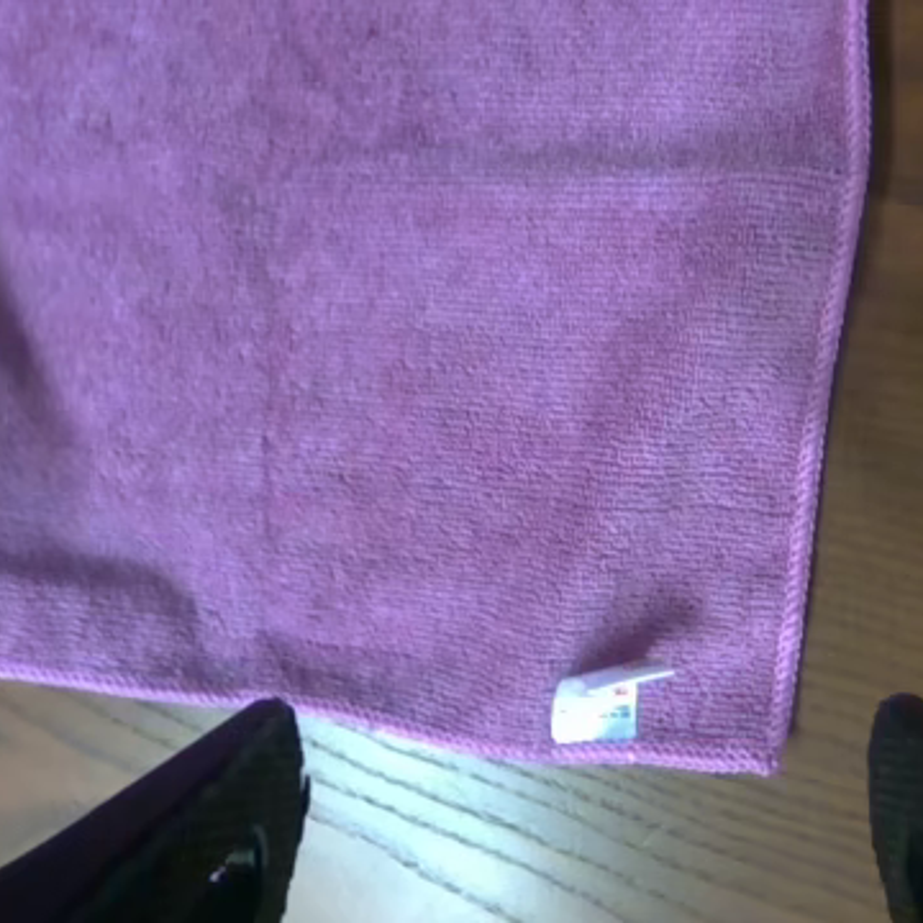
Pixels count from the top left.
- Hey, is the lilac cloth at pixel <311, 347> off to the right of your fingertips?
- nope
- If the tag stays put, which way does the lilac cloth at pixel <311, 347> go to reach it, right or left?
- right
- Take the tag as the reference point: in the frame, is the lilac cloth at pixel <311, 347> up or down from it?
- up
